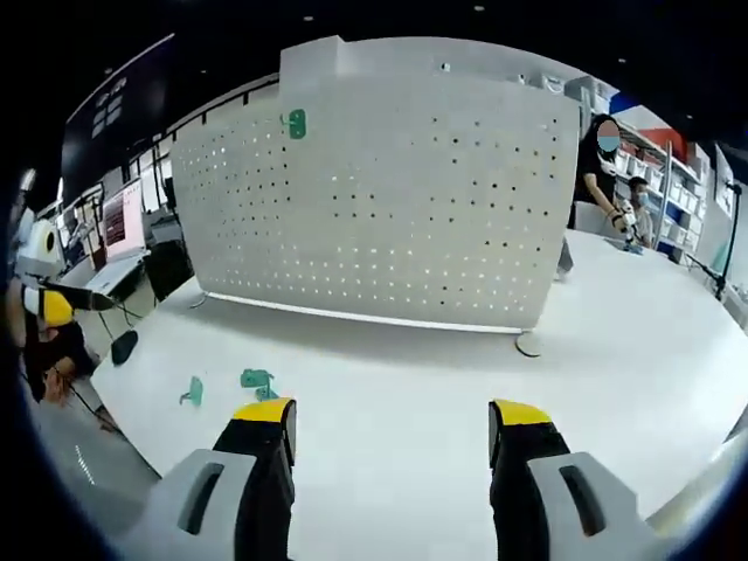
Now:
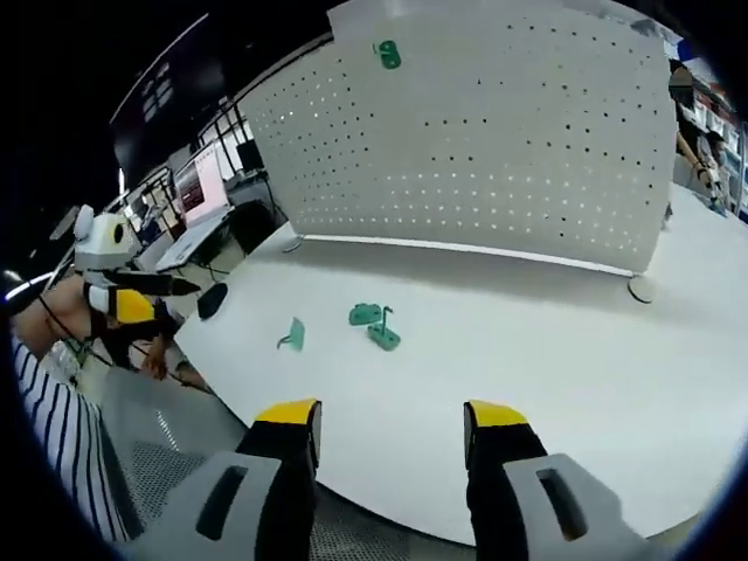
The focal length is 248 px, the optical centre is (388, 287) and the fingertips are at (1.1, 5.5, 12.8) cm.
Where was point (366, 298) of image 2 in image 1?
[255, 363]
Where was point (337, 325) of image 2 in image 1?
[230, 386]
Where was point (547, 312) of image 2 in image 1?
[432, 377]
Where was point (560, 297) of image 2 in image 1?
[445, 361]
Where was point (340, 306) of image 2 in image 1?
[233, 369]
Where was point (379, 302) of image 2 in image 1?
[266, 367]
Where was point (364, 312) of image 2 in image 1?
[253, 376]
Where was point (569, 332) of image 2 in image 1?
[450, 394]
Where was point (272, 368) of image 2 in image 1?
[175, 423]
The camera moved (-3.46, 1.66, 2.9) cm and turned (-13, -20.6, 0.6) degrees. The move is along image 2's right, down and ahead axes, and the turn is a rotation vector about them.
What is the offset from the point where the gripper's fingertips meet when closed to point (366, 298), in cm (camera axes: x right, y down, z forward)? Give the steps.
In image 1: (255, 363)
Lens distortion: too large to triangulate
Estimated depth ≈ 35.5 cm
Right of the camera = (x - centre x) · depth / focal length = (366 - 388) · 35.5 / 248 = -3.1 cm
Down from the camera = (y - centre y) · depth / focal length = (298 - 287) · 35.5 / 248 = 1.6 cm
From the fingertips = (right, down, depth) - fingertips = (-3.1, 1.6, 35.5) - (1.1, 5.5, 12.8) = (-4.2, -3.9, 22.7) cm
Is that point where the fingertips would close? no
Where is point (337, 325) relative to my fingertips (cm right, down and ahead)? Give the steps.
In image 1: (230, 386)
Lens distortion: too large to triangulate
Estimated depth ≈ 32.7 cm
Right of the camera ≈ -7.0 cm
Down from the camera ≈ 5.2 cm
From the fingertips = (right, down, depth) - fingertips = (-7.0, 5.2, 32.7) - (1.1, 5.5, 12.8) = (-8.1, -0.3, 19.9) cm
Is that point where the fingertips would close? no
